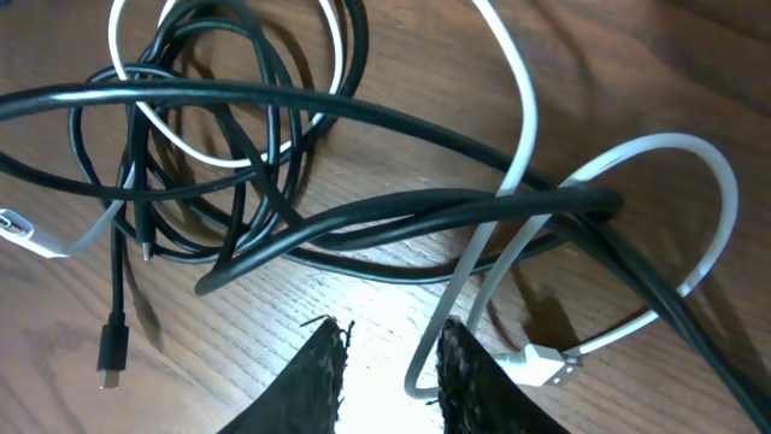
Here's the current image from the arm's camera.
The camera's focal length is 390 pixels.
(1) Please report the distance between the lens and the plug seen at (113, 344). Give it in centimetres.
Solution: 18.0
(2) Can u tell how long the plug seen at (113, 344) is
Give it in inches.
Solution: 1.4
